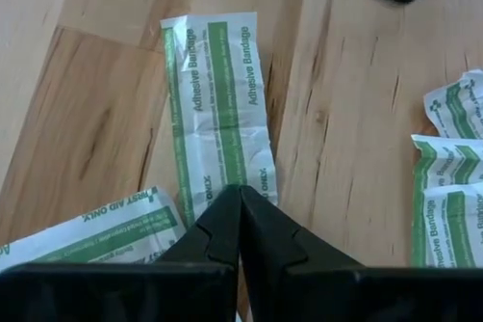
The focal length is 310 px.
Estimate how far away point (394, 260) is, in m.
0.108
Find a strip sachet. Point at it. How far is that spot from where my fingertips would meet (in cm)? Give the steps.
Where the fingertips would meet: pixel (241, 206), depth ≈ 11.0 cm
Strip sachet: pixel (216, 110), depth ≈ 10.4 cm
Ahead = object depth − fingertip depth = 10.4 − 11.0 = -0.6 cm
Right of the fingertips ≈ -0.9 cm
Down from the fingertips ≈ -3.3 cm
Total distance = √(ahead² + right² + down²) = √((-0.6)² + (-0.9)² + (-3.3)²) = 3.5 cm
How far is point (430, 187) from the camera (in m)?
0.112
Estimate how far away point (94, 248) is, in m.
0.093
